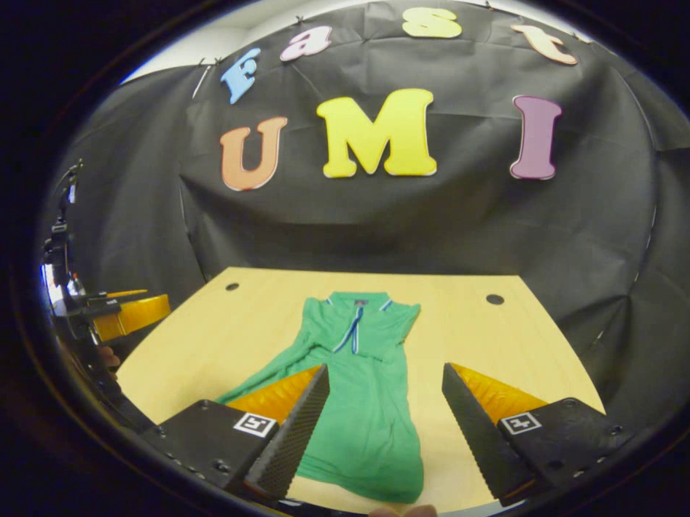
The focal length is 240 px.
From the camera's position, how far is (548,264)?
53.4cm

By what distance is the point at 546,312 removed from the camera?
429mm

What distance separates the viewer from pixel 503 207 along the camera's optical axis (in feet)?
1.814

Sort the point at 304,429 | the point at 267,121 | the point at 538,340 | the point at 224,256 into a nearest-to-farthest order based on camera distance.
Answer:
the point at 304,429 → the point at 538,340 → the point at 267,121 → the point at 224,256

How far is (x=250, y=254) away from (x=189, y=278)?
339mm

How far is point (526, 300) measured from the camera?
49.4 cm

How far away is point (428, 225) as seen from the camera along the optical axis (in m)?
0.662

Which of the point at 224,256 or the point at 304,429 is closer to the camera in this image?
the point at 304,429

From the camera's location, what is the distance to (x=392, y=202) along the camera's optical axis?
0.662m

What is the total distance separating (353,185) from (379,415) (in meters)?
0.661

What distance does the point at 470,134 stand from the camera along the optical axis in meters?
0.487

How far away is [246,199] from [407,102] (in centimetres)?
65.8

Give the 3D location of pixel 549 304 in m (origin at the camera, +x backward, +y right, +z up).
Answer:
(-0.519, 0.648, -0.167)

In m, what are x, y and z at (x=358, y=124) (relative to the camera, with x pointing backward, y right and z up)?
(-0.585, 0.022, 0.452)

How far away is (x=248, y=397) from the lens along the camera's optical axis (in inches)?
3.71

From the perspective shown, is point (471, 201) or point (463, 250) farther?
point (463, 250)

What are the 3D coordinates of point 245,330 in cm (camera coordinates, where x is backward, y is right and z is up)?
(-52.2, -25.7, -19.9)

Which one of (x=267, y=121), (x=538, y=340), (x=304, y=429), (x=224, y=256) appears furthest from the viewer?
(x=224, y=256)

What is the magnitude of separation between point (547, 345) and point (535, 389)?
14.3 cm

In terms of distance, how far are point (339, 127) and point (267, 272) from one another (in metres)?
0.606

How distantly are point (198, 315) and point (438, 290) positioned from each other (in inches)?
28.44

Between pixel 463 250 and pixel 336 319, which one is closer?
pixel 336 319

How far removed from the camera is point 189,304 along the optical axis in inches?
25.81
